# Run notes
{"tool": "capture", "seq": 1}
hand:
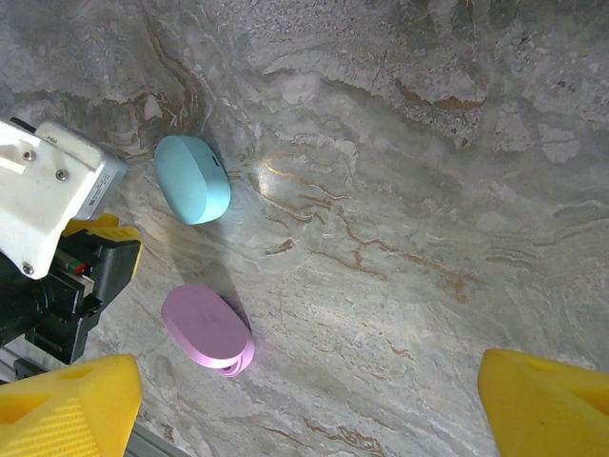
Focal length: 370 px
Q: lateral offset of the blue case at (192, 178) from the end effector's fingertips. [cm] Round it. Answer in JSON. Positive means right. {"right_cm": -7}
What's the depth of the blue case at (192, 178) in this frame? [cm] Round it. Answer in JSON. {"value_cm": 22}
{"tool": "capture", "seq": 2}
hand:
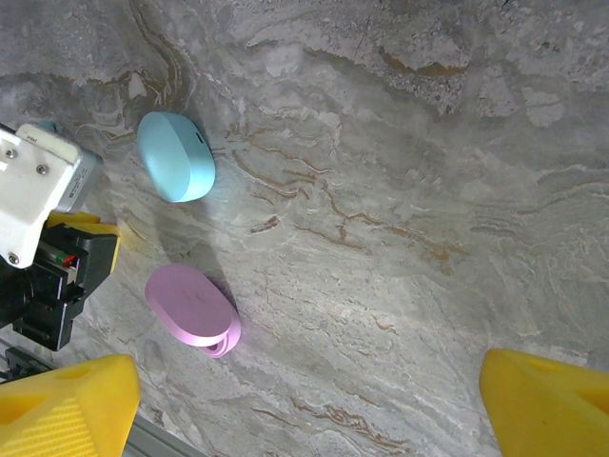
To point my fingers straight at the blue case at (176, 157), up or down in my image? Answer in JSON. {"value": "up"}
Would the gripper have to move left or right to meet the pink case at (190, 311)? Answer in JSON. {"value": "left"}
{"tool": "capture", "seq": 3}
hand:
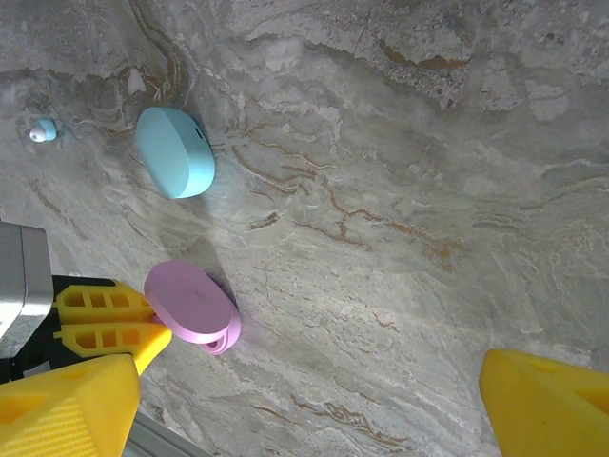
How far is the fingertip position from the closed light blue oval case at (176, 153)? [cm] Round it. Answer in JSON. {"value_cm": 17}
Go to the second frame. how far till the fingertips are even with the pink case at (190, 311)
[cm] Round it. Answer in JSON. {"value_cm": 11}
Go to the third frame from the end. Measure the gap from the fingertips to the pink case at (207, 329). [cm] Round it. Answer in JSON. {"value_cm": 14}
